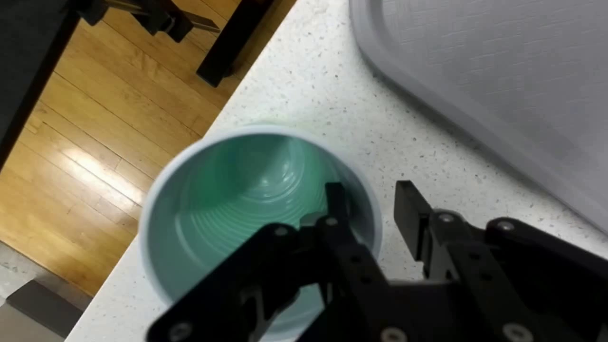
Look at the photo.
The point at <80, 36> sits 108 centimetres from the camera.
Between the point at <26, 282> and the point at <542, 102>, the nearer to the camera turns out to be the point at <542, 102>.
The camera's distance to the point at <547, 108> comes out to 23 centimetres.
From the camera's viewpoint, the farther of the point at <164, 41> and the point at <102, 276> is the point at <102, 276>.
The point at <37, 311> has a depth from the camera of 129 centimetres.
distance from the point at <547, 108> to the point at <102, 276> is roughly 154 centimetres
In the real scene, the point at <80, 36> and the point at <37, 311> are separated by 101 centimetres, point to point.
